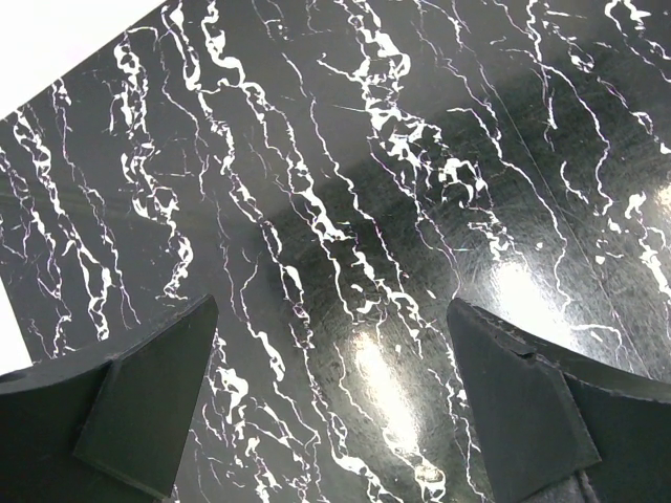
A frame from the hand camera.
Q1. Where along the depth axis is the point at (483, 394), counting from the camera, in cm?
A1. 11.7 cm

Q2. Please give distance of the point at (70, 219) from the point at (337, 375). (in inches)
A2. 14.1 in

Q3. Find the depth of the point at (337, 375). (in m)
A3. 0.395 m

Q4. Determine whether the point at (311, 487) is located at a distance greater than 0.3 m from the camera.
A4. yes

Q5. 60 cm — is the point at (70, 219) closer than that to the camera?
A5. yes

